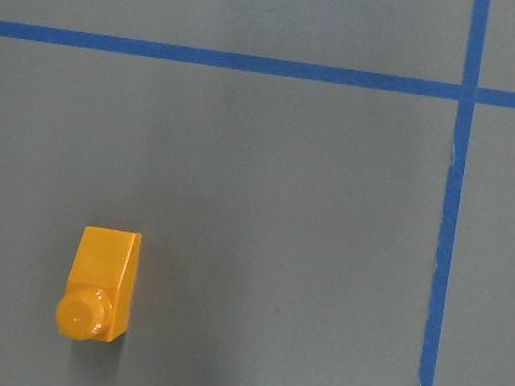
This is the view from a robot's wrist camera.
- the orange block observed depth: 31 cm.
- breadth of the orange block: 4 cm.
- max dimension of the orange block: 7 cm.
